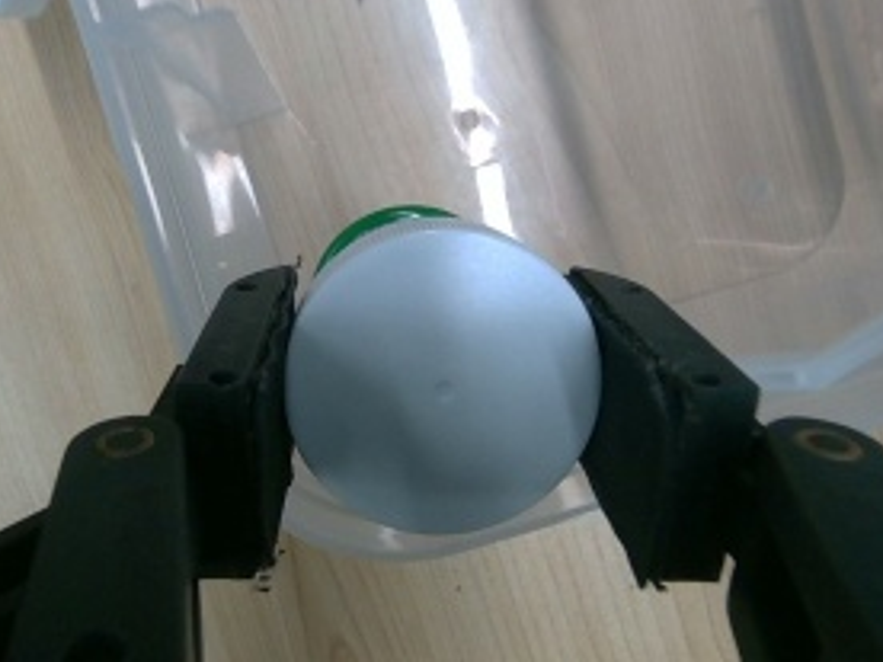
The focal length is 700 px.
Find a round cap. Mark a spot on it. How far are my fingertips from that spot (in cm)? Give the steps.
Where the fingertips would meet: pixel (425, 318), depth ≈ 11.2 cm
Round cap: pixel (443, 378), depth ≈ 8.5 cm
Forward = object depth - fingertip depth = 8.5 - 11.2 = -2.7 cm
Right of the fingertips ≈ 0.0 cm
Down from the fingertips ≈ 0.6 cm
Straight-line distance = sqrt(forward^2 + right^2 + down^2) = sqrt((-2.7)^2 + 0.0^2 + 0.6^2) = 2.8 cm
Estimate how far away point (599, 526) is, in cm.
22.1
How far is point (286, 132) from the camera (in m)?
0.211
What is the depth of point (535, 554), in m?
0.221
